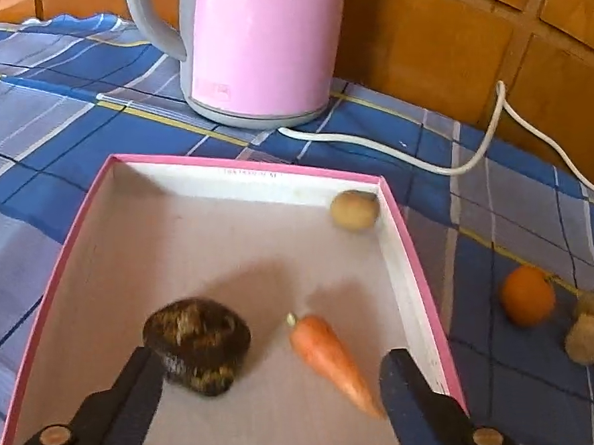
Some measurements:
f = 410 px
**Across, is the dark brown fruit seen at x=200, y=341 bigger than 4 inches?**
No.

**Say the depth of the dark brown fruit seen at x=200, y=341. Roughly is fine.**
I'd say 0.17 meters.

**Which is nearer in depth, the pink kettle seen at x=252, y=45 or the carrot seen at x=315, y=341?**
The nearer one is the carrot.

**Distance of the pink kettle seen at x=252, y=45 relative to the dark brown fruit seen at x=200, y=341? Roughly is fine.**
Roughly 0.24 meters in a straight line.

